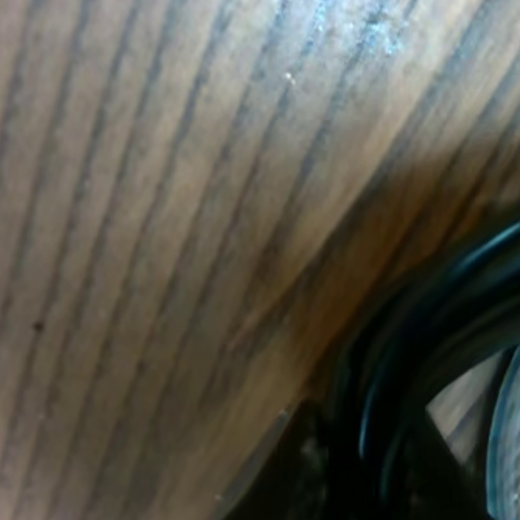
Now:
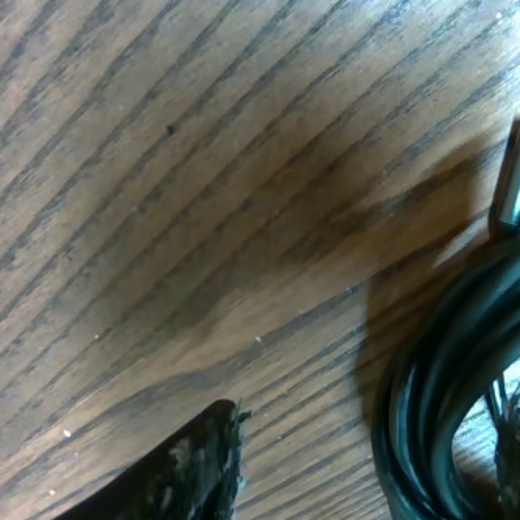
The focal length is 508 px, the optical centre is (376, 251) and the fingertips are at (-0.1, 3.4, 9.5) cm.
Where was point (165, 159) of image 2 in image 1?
[46, 355]
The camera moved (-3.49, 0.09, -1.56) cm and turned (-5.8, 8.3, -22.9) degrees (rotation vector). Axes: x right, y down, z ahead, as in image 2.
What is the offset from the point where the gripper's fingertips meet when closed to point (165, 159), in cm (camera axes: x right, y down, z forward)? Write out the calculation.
Same point in image 1: (46, 355)
Lens distortion: small
With the camera's turn undone = (46, 355) rotated by (5.8, -8.3, 22.9) degrees = (-74, 146)
Shift in x = -74 - 165 = -239 px
Pixels from centre = -74 - 376 = -450 px
Depth = (focal length * move right - pixels from centre * move ahead) / shift = (508 * (-3.49) - (-450) * (-1.56)) / (-239) = (-1772.92 - 702) / (-239) = -2474.92 / (-239) = 10.4 cm
Right of the camera = (x - centre x) * depth / focal length = (165 - 376) * 10.4 / 508 = -4.3 cm
Down from the camera = (y - centre y) * depth / focal length = (159 - 251) * 10.4 / 508 = -1.9 cm
From the fingertips = (right, down, depth) - fingertips = (-4.3, -1.9, 10.4) - (-0.1, 3.4, 9.5) = (-4.2, -5.3, 0.9) cm
If I closed now, would that point be between the fingertips? no
